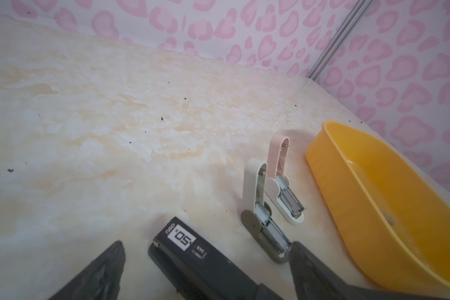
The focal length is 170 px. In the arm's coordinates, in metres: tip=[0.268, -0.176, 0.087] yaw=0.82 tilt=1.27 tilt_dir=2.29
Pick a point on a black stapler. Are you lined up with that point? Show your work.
Black stapler: pixel (192, 255)
Where the gripper would land if lowered straight down: (184, 273)
Offset right in the image ≈ 0.003 m
Offset up in the image ≈ 0.010 m
Image right, in the arm's axes = (cos(yaw), sin(yaw)) = (cos(0.82), sin(0.82)) = (0.682, 0.731)
Image up, in the arm's axes = (-sin(yaw), cos(yaw)) = (-0.731, 0.682)
Move = offset right × image right + offset up × image up = 0.003 × (0.682, 0.731) + 0.010 × (-0.731, 0.682) = (-0.005, 0.009) m
New position = tip + move = (0.268, -0.176) + (-0.005, 0.009) = (0.263, -0.167) m
Length of the move = √((-0.005)² + 0.009²) = 0.010 m
Lined up (within 0.02 m)? 0.010 < 0.02, so yes
